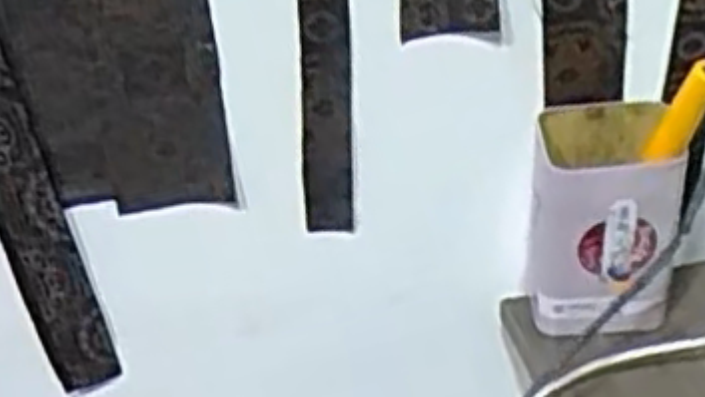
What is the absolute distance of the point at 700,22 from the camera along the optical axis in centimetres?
66.5

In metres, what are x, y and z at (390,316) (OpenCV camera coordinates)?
(0.023, 0.071, 0.731)

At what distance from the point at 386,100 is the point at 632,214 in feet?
0.464

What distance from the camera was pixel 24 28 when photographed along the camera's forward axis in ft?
1.908

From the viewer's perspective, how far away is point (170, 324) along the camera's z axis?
70.6cm

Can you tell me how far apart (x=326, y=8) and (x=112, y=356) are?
0.801 ft

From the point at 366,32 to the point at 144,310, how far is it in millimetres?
209

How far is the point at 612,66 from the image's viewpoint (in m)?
0.666

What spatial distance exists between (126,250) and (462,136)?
0.645 feet

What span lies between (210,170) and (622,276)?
229 millimetres

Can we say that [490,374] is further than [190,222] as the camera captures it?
Yes

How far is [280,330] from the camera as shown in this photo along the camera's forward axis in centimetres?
71.9

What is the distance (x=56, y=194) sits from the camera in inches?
24.95

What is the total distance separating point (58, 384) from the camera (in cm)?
72.2

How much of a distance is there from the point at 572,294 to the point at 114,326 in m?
0.261

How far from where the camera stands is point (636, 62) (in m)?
0.659

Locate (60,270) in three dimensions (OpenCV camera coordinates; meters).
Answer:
(-0.160, 0.039, 0.661)

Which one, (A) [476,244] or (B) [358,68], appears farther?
(A) [476,244]

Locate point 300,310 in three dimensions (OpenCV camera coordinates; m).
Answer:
(-0.031, 0.066, 0.715)

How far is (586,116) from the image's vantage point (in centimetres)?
68.2
